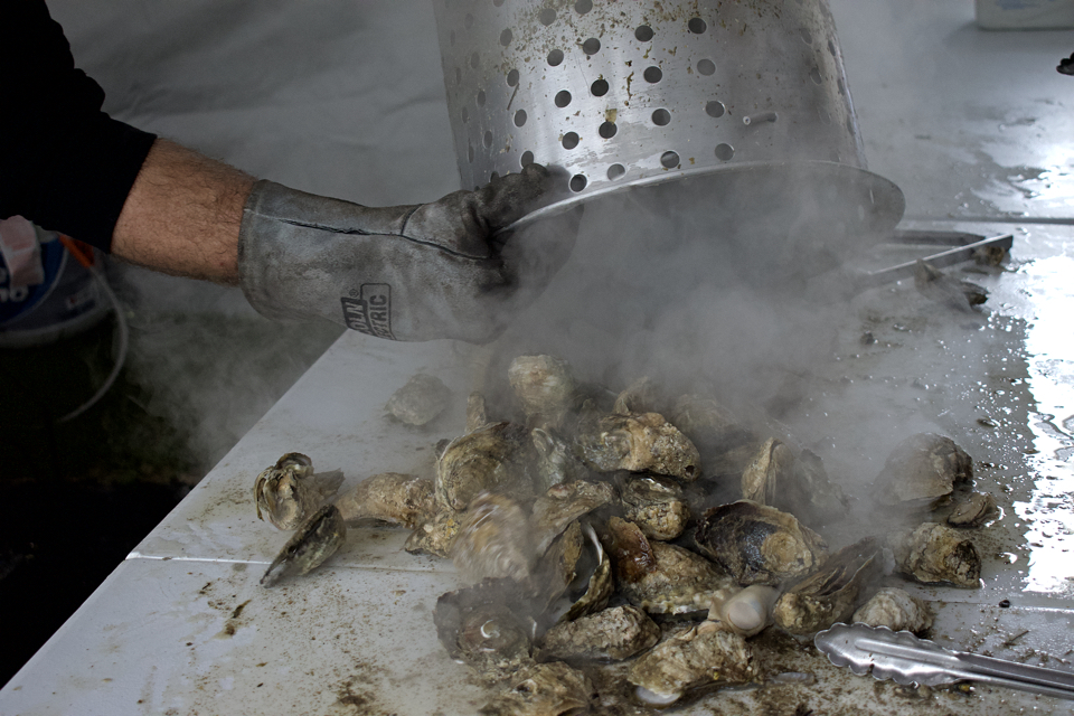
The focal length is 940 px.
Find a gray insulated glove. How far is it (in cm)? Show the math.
Location: (389, 258)
Edges: (238, 262), (564, 258)
Span in the image = sqrt((564 - 238)^2 + (262 - 258)^2) = 326 px
Physical span: about 25.6 cm
Depth = focal length * physical span / span in the image = 940 * 25.6 / 326 = 73.8 cm
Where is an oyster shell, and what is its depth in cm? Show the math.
Location: (759, 543)
Edges: (697, 528), (825, 558)
Span in the image = sqrt((825 - 697)^2 + (558 - 528)^2) = 131 px
Physical span: about 8.4 cm
Depth = focal length * physical span / span in the image = 940 * 8.4 / 131 = 60.3 cm
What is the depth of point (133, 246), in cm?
74.9
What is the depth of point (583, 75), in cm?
69.4
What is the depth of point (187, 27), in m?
1.024
